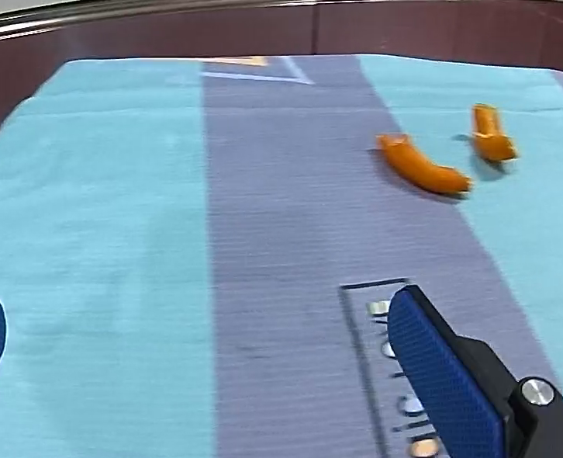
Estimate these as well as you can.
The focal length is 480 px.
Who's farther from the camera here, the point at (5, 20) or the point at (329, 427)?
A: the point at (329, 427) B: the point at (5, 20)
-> B: the point at (5, 20)
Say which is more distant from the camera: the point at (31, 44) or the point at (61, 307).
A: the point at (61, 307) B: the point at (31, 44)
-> B: the point at (31, 44)
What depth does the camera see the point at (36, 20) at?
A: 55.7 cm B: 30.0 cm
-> A: 55.7 cm
